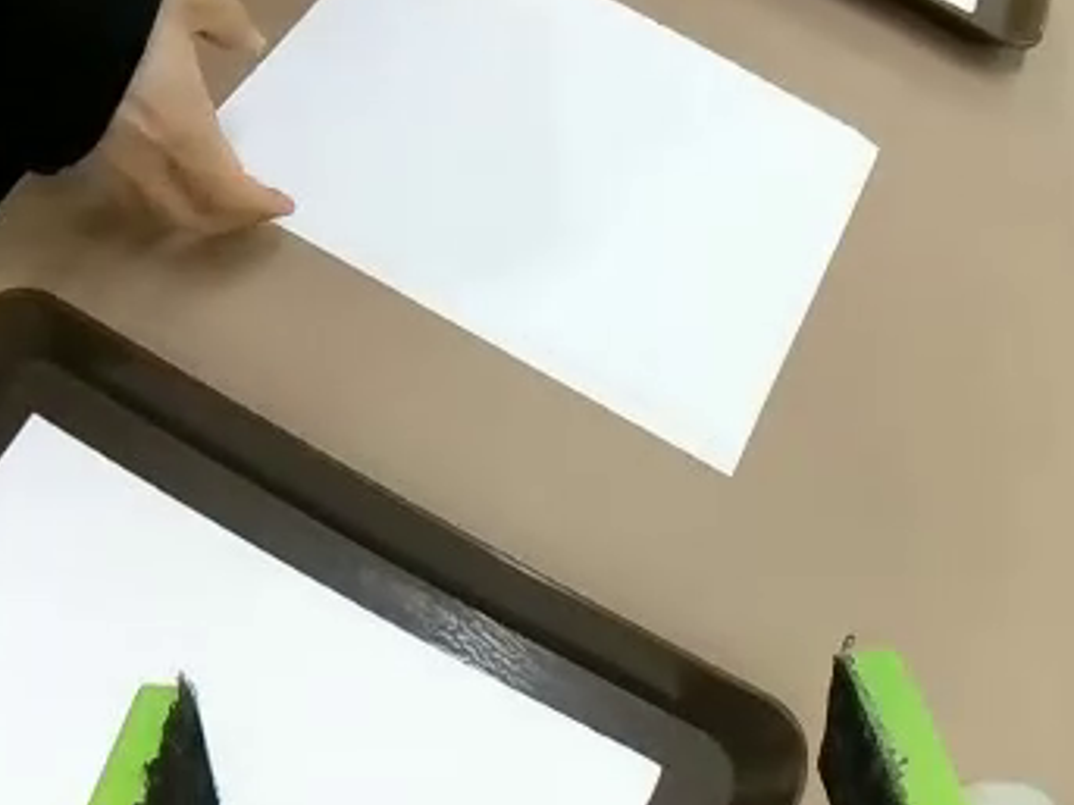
object width the sheet near 515,151 ... 295 millimeters
point-to-point distance the dark brown rectangular handled tray near 29,355–the sheet near 515,151 ... 249 millimeters
